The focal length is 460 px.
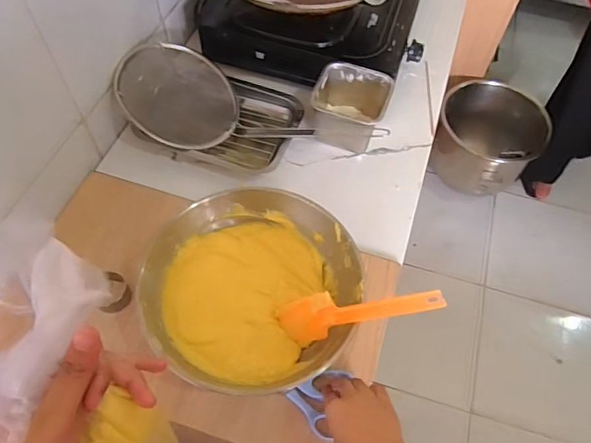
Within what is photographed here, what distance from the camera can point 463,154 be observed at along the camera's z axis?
1.434m

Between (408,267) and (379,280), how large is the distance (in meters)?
0.871

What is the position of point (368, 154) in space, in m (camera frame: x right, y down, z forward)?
(0.125, -0.115, 0.792)

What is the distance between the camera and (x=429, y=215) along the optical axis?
1515 mm

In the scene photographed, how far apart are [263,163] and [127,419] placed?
0.504 m

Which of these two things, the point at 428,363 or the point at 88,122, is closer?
the point at 88,122

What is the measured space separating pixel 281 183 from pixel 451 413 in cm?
92.2

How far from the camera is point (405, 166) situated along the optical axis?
2.556 feet

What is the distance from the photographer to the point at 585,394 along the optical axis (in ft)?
3.997

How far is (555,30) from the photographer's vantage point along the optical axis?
1.979m

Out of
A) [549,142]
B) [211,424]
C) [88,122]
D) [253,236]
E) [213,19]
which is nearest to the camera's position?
[211,424]

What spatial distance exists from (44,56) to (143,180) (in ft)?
0.765

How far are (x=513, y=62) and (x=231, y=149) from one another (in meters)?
1.429

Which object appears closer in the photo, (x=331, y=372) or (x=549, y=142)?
(x=331, y=372)

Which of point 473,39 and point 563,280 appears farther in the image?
point 563,280

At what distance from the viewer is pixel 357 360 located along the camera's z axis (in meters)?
0.596

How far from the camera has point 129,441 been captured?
30.1cm

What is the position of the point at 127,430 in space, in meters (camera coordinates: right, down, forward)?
(-0.109, 0.136, 0.300)

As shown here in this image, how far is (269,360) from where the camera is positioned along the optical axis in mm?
558

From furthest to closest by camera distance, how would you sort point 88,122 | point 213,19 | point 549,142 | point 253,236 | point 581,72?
point 549,142 > point 581,72 > point 213,19 > point 88,122 > point 253,236

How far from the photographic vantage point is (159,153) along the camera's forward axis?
767 mm

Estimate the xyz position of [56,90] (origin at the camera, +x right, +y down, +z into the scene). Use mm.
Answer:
(-310, -169, 616)

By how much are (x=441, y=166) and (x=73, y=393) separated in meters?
1.406
